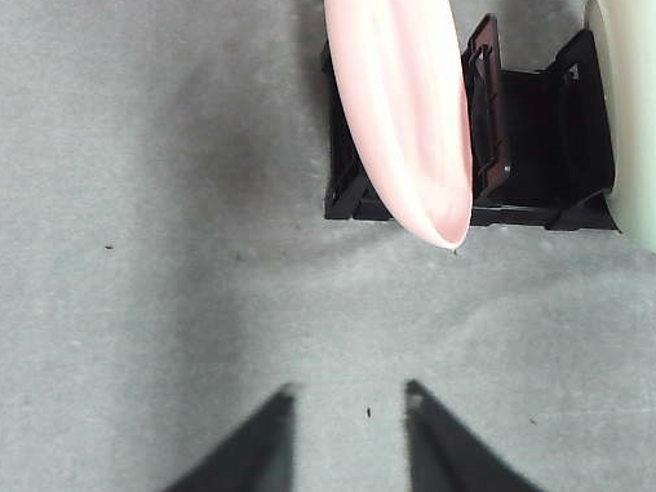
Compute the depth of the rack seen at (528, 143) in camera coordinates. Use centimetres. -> It's about 41.9 centimetres away.
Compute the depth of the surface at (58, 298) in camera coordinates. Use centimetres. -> It's about 33.1 centimetres away.
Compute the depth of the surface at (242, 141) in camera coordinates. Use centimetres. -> It's about 38.2 centimetres away.
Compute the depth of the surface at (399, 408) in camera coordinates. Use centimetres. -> It's about 35.7 centimetres away.
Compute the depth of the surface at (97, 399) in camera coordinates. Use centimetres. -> It's about 32.2 centimetres away.
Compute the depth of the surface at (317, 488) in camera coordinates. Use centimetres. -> It's about 33.4 centimetres away.
